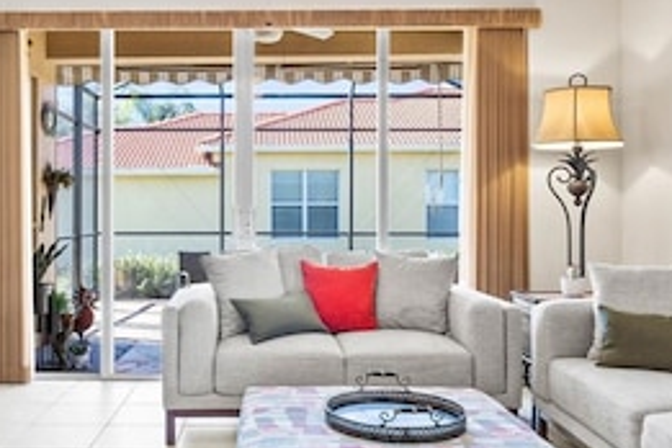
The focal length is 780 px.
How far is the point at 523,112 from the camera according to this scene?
501 centimetres

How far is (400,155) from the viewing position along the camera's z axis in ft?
17.0

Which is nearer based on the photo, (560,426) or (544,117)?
(560,426)

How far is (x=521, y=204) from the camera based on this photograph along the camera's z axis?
16.4 feet

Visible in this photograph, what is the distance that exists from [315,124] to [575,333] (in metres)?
2.25

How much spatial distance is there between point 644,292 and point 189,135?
2939mm

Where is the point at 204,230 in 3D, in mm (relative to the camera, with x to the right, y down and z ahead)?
(-906, 48, 5216)

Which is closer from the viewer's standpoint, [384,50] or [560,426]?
[560,426]

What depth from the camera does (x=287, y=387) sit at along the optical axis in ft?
10.7

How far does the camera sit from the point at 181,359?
3.59 m

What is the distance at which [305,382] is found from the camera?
3.60 m

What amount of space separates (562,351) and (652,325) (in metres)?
0.42

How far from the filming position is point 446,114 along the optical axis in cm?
521

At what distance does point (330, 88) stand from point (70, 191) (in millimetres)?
1928

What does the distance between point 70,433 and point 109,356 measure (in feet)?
4.15

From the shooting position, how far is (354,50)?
5.17 meters

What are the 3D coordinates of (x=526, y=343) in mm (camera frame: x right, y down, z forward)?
(912, 594, 3982)

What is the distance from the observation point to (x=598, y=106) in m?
4.49

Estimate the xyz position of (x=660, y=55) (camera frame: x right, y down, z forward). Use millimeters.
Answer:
(1768, -931, 4642)

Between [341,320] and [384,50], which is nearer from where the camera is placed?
[341,320]

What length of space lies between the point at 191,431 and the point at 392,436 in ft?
6.06
